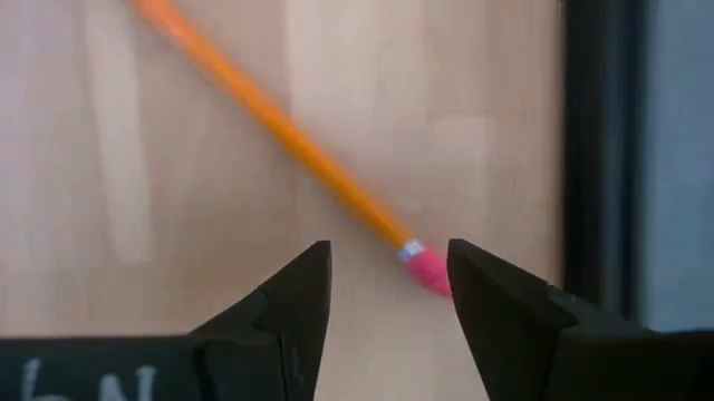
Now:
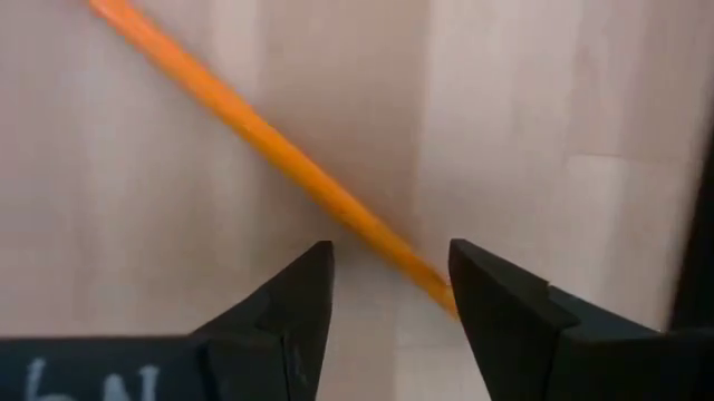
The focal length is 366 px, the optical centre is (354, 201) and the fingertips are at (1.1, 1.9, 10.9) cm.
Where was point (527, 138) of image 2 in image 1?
[394, 105]
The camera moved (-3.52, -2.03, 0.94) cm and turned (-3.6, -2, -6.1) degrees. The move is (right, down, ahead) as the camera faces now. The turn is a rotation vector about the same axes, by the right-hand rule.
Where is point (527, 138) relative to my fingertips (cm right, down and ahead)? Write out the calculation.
In image 1: (394, 105)
Lens distortion: small
Without the rotation = (394, 105) rotated by (3.6, 2, 6.1) degrees = (419, 85)
Parallax in x = 419 - 527 = -108 px
Pixels from centre = 419 - 354 = 65 px
Depth = (focal length * move right - pixels from centre * move ahead) / parallax = (366 * (-3.52) - 65 * 0.94) / (-108) = (-1288.32 - 61.1) / (-108) = -1349.42 / (-108) = 12.5 cm
Right of the camera = (x - centre x) * depth / focal length = (527 - 354) * 12.5 / 366 = 5.9 cm
Down from the camera = (y - centre y) * depth / focal length = (138 - 201) * 12.5 / 366 = -2.2 cm
Offset = (right, down, depth) - fingertips = (5.9, -2.2, 12.5) - (1.1, 1.9, 10.9) = (4.8, -4.1, 1.6) cm
Between the fingers? no
